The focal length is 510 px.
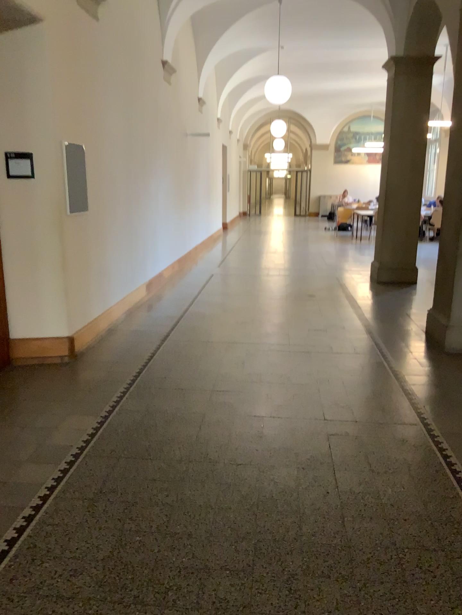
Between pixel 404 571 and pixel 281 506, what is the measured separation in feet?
2.03

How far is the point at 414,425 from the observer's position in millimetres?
3340

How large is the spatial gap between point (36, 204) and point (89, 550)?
287 centimetres

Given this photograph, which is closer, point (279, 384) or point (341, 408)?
point (341, 408)

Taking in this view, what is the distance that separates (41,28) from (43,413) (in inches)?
112

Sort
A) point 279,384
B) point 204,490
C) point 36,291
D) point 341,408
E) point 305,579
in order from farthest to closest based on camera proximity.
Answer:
point 36,291
point 279,384
point 341,408
point 204,490
point 305,579

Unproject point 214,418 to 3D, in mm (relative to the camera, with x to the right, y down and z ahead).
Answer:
(-107, 789, 3443)

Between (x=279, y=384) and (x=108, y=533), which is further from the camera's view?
(x=279, y=384)

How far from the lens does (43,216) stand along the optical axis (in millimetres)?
4160

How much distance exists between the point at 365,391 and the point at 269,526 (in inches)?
71.0

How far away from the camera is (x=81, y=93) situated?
4.62 metres

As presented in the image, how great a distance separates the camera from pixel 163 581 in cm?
201

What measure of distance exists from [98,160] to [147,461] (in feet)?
10.4

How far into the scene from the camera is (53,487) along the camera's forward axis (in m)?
2.59

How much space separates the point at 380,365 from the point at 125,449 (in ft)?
7.91

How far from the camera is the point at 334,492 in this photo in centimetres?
260

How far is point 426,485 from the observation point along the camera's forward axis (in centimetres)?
266

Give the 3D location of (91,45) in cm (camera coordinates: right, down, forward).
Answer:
(-127, -234, 468)

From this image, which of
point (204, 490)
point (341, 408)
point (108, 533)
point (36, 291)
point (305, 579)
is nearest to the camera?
point (305, 579)

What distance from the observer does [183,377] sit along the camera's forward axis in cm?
415

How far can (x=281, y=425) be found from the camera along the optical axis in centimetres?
335

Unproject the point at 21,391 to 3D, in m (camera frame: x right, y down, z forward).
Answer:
(-1.55, 0.68, 3.82)
